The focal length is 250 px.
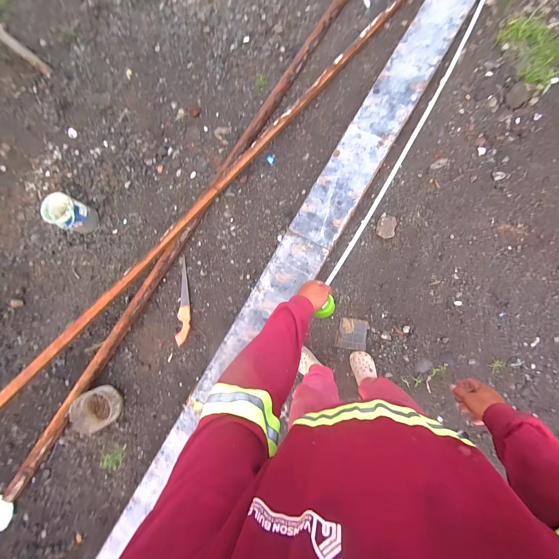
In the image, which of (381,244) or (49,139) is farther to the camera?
(49,139)

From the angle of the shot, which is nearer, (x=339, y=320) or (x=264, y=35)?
(x=339, y=320)

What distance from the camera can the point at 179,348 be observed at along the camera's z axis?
54.90 inches

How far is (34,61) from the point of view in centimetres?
158.4

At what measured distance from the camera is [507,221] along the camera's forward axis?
121.1cm

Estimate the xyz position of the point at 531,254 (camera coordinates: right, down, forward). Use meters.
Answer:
(1.169, -0.116, 1.169)

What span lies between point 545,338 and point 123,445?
214.4cm

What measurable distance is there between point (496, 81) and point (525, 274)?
98.6 centimetres

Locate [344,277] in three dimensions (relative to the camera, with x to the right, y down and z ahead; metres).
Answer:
(0.342, -0.008, 1.328)

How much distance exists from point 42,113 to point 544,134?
2.798 metres

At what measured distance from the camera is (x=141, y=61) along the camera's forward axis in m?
1.554

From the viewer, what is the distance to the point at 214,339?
4.583 feet

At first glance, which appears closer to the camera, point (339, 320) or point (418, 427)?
point (418, 427)

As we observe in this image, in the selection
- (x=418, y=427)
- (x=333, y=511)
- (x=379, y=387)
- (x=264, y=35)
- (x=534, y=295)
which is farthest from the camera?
(x=264, y=35)

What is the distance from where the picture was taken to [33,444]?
137.6cm

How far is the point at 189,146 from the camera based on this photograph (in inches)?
58.25

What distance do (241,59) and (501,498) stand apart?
6.624 feet

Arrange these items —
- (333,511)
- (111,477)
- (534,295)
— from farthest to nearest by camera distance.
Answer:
(111,477)
(534,295)
(333,511)

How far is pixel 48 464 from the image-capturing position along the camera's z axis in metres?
1.364

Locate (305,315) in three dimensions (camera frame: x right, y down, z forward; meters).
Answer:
(0.050, 0.069, 0.485)

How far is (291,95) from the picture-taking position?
4.812 feet

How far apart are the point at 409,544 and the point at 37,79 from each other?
2.602 meters

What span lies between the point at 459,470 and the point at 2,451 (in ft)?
7.134
